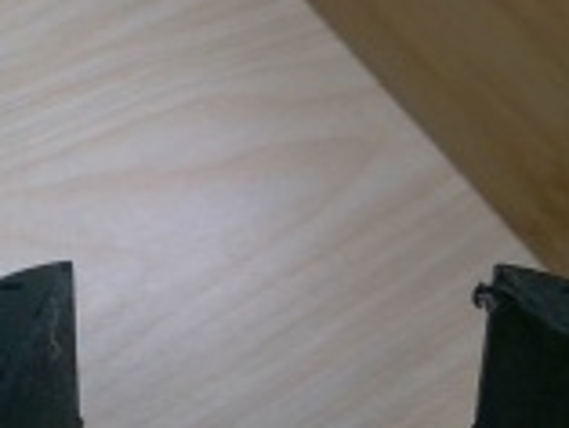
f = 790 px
the point at 186,328 depth ... 14.3 cm
which nearer the point at 5,400 vs the point at 552,244 ... the point at 5,400
the point at 284,357 range from camera ... 14.3 cm
the point at 552,114 camera depth ... 15.0 cm
true distance the point at 186,328 to the point at 280,233 ... 2.9 cm
the point at 280,233 camera distance ... 15.9 cm
